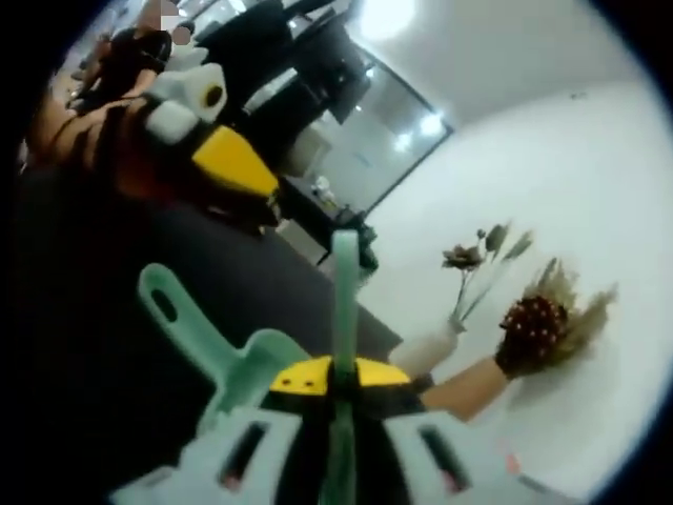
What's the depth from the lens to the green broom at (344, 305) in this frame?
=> 9 centimetres
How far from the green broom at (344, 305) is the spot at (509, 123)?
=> 167 centimetres
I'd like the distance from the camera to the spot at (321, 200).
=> 129 centimetres
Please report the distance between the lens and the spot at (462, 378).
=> 24 centimetres
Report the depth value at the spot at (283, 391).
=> 7 centimetres
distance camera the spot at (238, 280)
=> 22 centimetres
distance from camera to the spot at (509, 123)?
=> 98 centimetres
